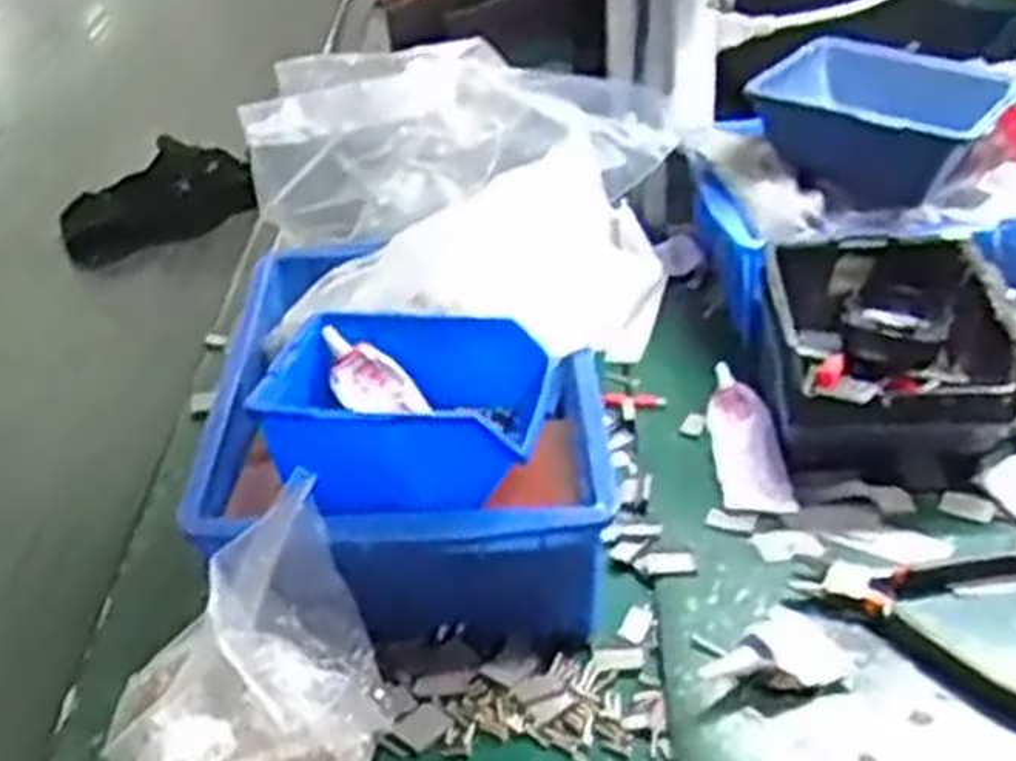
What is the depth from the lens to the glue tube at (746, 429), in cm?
70.9
